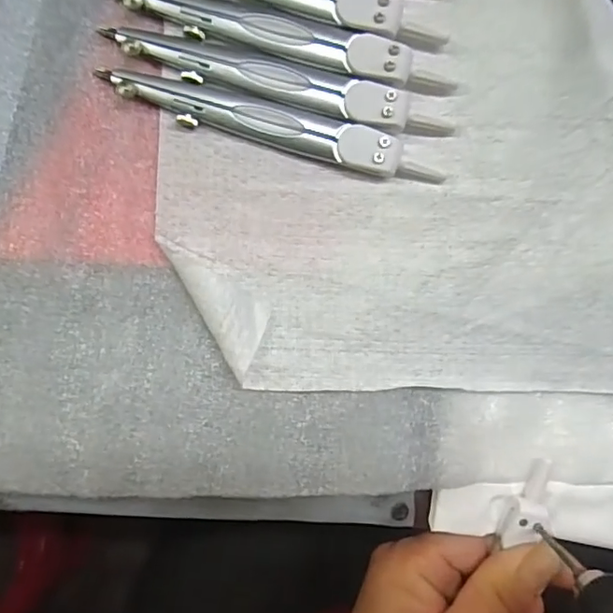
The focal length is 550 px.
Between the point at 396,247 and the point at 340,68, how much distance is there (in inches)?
2.69

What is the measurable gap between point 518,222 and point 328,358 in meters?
0.091

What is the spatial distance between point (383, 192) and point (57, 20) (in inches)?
5.28

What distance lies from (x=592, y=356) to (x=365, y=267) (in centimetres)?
10.1

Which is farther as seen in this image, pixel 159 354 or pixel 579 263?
pixel 579 263

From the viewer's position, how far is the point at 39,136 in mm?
202

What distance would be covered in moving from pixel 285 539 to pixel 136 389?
17.0 cm

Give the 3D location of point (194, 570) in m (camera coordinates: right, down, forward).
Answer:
(-0.069, 0.163, 0.340)

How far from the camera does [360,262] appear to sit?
0.683 ft

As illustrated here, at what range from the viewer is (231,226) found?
0.208 m

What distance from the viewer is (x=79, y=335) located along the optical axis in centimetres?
19.9

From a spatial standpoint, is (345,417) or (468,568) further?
(468,568)

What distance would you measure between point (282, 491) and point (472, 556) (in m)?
0.093

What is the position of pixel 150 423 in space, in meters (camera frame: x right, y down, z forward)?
(-0.055, 0.041, 0.193)

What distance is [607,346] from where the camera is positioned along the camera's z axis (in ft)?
0.729

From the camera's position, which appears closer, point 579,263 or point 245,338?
point 245,338

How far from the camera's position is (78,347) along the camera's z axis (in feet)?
0.652

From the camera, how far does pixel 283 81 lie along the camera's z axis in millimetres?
202

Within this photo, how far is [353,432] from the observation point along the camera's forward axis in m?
0.198

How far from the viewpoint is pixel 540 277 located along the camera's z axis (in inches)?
8.58

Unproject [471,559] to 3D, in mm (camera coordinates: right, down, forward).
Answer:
(68, 104, 226)
